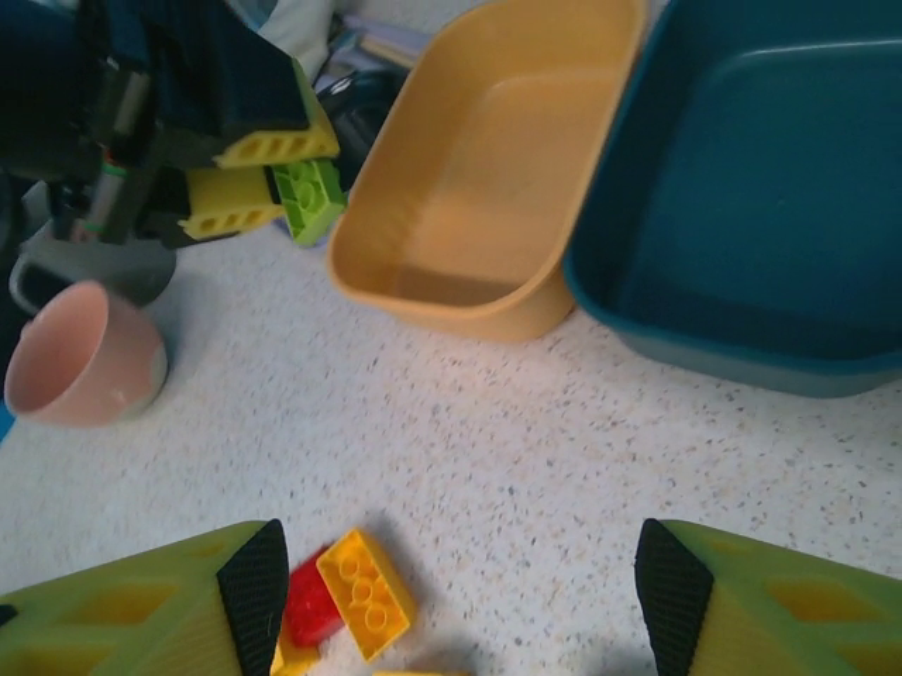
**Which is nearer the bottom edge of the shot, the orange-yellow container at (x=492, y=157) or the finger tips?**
The finger tips are nearer the bottom of the shot than the orange-yellow container at (x=492, y=157).

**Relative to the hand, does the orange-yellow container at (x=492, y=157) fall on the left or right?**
Looks like right.

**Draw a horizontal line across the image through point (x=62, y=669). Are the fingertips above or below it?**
In the image, the fingertips are above point (x=62, y=669).

